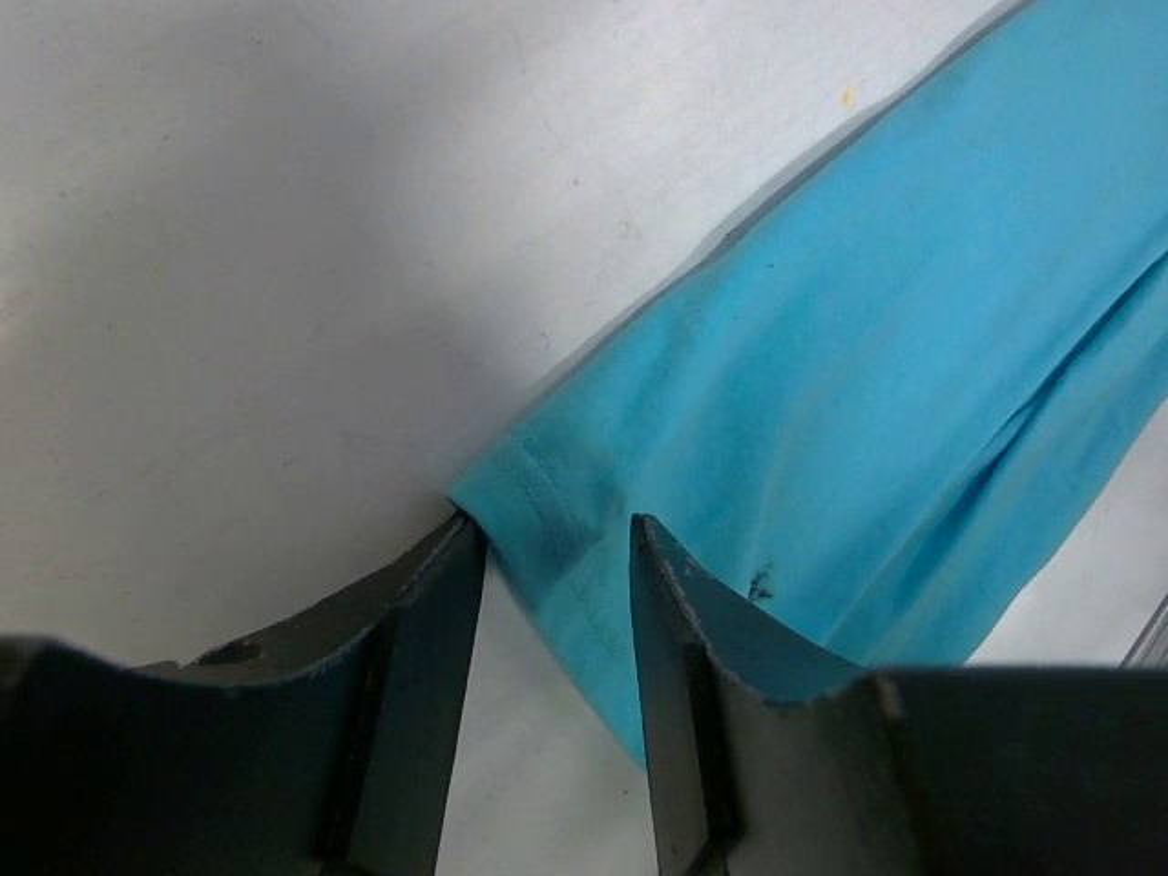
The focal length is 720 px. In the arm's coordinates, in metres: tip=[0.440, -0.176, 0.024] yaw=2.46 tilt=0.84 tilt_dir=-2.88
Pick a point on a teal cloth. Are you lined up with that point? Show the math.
Teal cloth: pixel (873, 411)
Spot straight below the gripper: (535, 517)
Offset right in the picture ≈ 0.115 m
Offset up in the picture ≈ 0.012 m
Picture right, in the arm's axes = (cos(yaw), sin(yaw)) = (cos(2.46), sin(2.46)) = (-0.777, 0.630)
Picture up, in the arm's axes = (-sin(yaw), cos(yaw)) = (-0.630, -0.777)
Move = offset right × picture right + offset up × picture up = 0.115 × (-0.777, 0.630) + 0.012 × (-0.630, -0.777) = (-0.097, 0.063) m
Target = tip + move = (0.440, -0.176) + (-0.097, 0.063) = (0.343, -0.113) m
Length of the move = √((-0.097)² + 0.063²) = 0.116 m
Lined up (within 0.02 m)? 0.116 ≥ 0.02, so no
